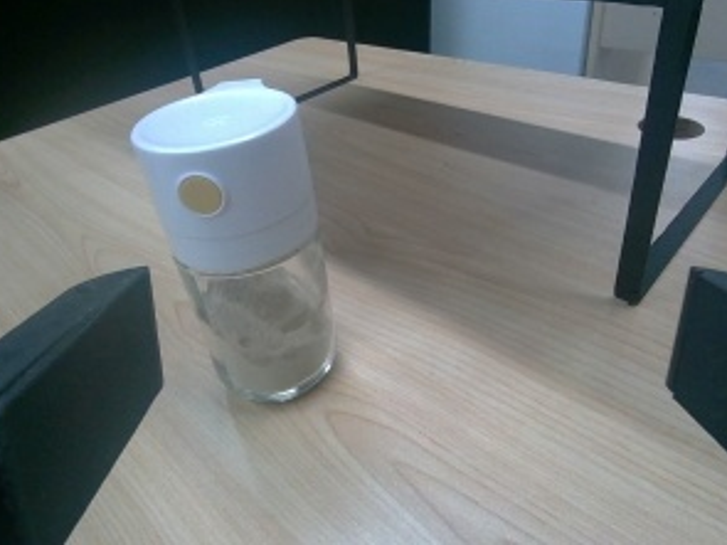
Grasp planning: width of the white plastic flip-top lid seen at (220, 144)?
~64 mm
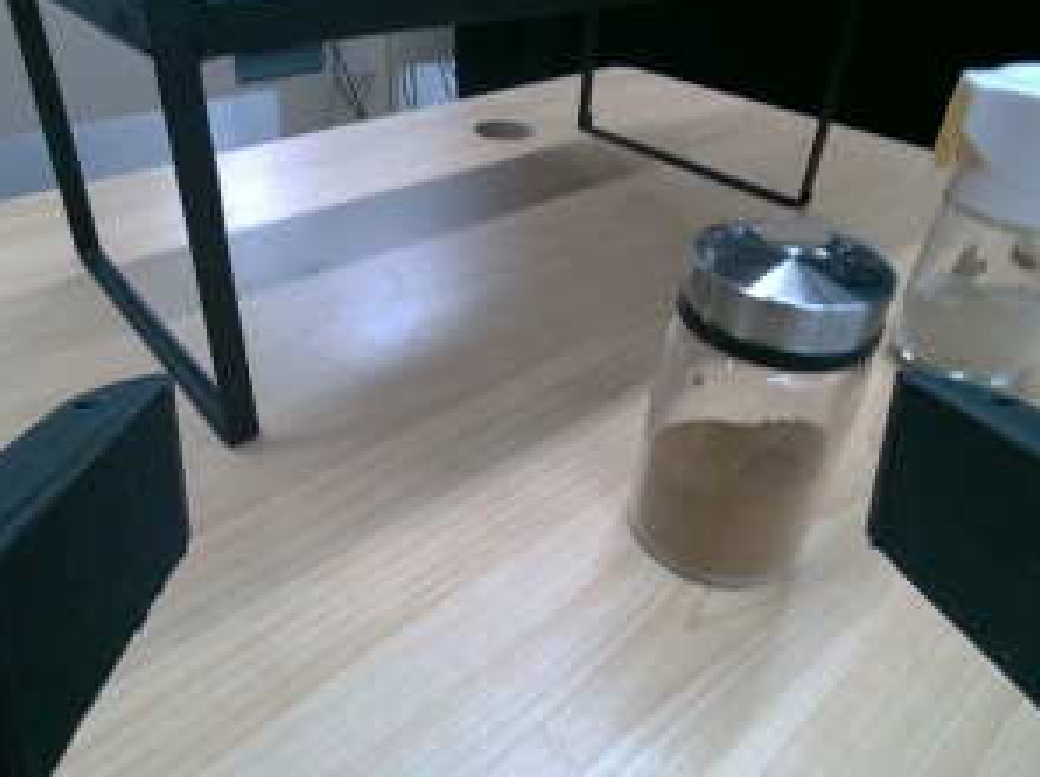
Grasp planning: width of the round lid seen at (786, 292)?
~53 mm
